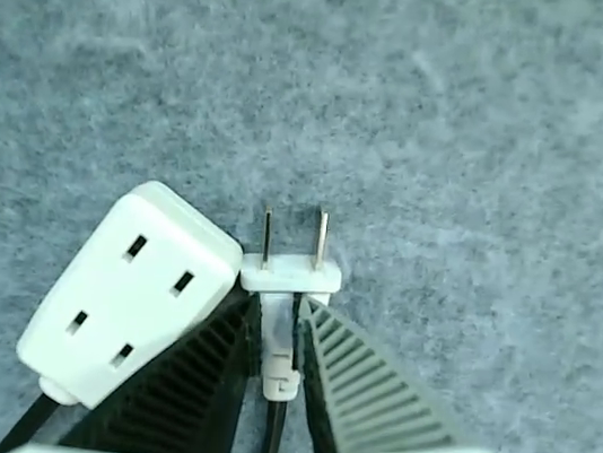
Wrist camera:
Along the camera's viewing axis, the surface at <16, 121> is 10.8 centimetres out.
Between the surface at <154, 98> and the surface at <124, 446>, the greater distance from the camera belongs to the surface at <154, 98>.
The distance from the camera to the outlet socket at <128, 290> is 10.5 centimetres.
From the look of it, the surface at <542, 334> is 13.6 centimetres from the camera.
